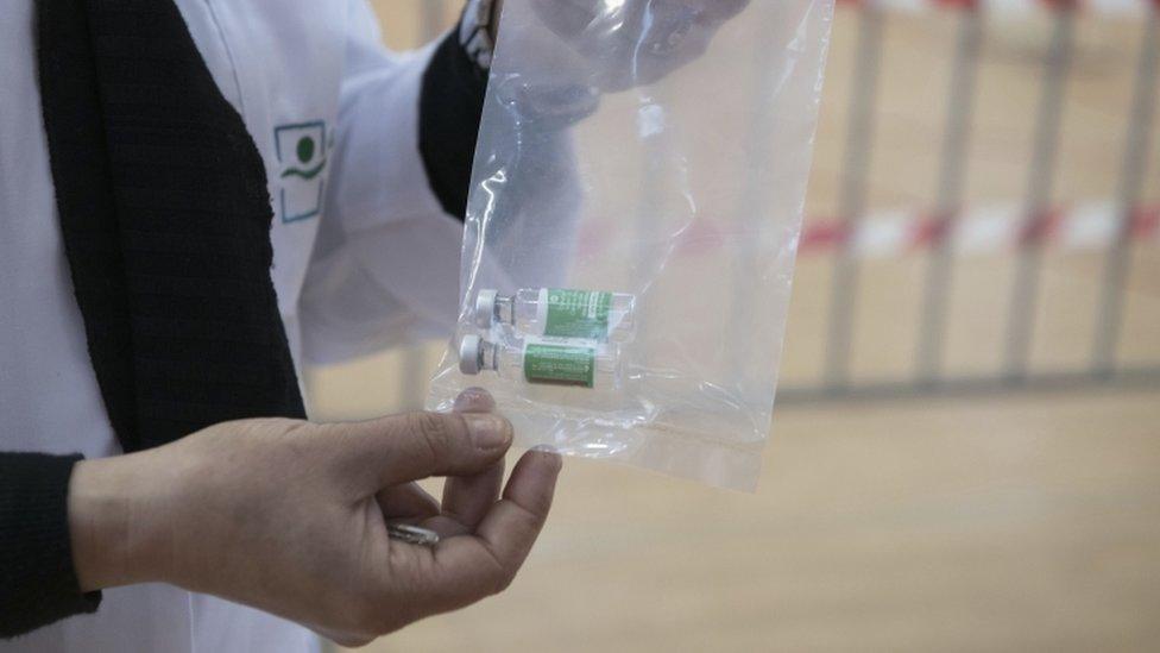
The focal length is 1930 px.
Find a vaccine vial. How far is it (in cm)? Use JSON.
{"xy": [544, 362], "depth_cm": 60.3}
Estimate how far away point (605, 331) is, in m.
0.61
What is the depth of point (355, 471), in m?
0.55
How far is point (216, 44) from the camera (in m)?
0.64
